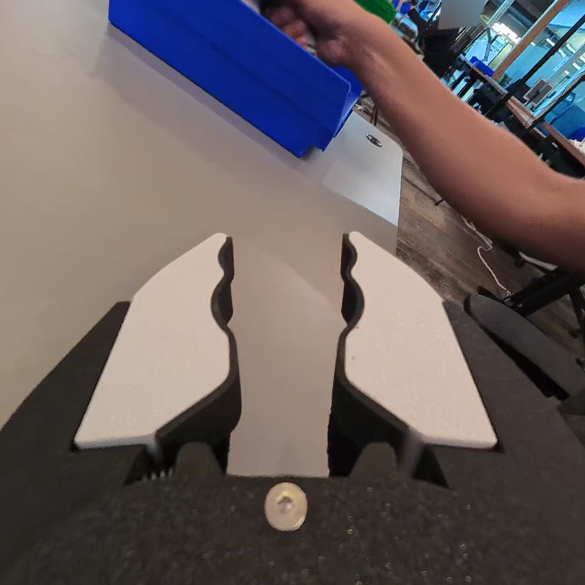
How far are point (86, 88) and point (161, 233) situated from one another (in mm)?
165

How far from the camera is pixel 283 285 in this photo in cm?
27.2

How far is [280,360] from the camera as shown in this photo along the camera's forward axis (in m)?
0.231

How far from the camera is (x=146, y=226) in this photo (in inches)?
9.28

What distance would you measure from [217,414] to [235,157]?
0.319m

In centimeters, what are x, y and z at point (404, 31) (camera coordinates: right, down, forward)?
(59.9, -139.8, 175.2)

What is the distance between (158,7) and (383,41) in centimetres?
24.5

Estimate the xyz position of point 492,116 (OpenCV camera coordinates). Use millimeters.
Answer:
(1950, -1736, 3284)

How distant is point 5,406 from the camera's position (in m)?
0.148

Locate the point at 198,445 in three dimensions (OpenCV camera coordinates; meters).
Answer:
(-0.016, 0.025, 0.062)

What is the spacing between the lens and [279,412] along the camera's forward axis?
21.0 centimetres

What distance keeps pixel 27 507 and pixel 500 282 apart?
2814 mm

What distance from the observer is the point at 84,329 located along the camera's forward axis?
0.179 metres

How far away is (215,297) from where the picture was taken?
3.71 inches

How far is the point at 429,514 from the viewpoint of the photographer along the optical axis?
51mm

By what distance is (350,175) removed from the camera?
46.0cm

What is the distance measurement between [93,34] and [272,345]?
37.3 cm
